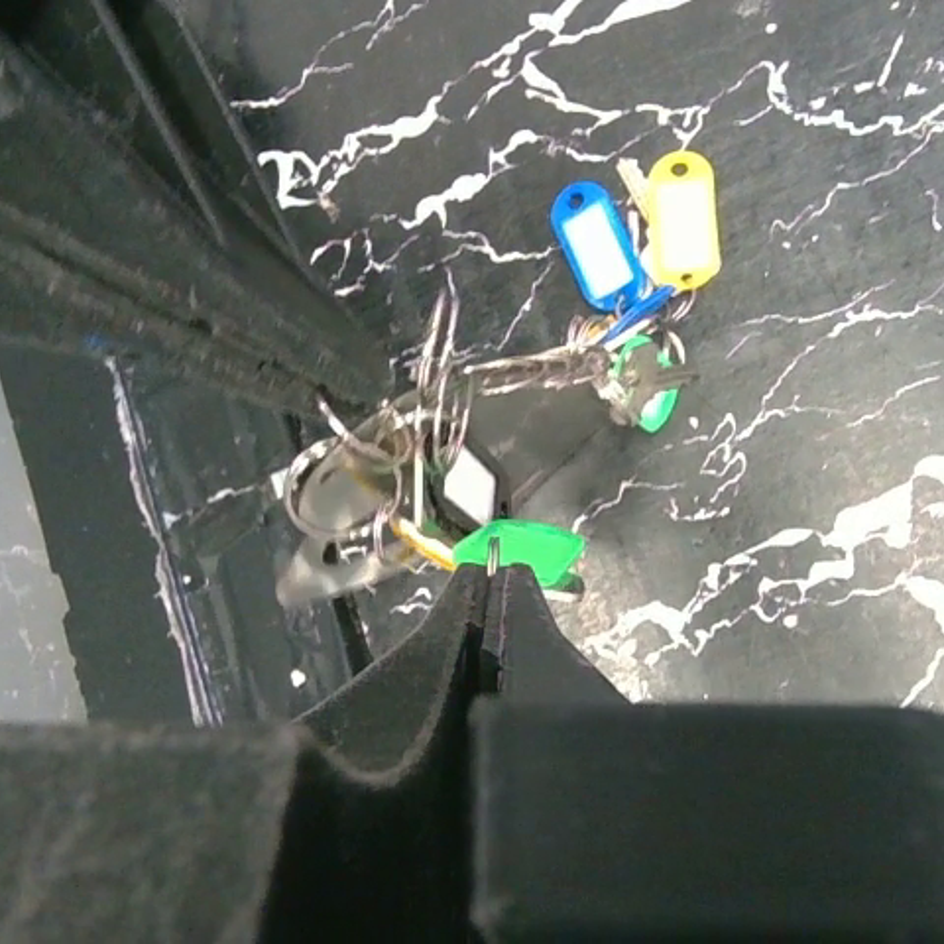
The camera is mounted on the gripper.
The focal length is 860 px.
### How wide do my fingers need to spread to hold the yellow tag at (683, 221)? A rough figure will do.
The yellow tag at (683, 221): about 2 cm.

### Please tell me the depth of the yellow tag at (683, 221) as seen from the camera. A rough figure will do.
Roughly 28 cm from the viewpoint.

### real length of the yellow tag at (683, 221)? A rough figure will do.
I'd say 5 cm.

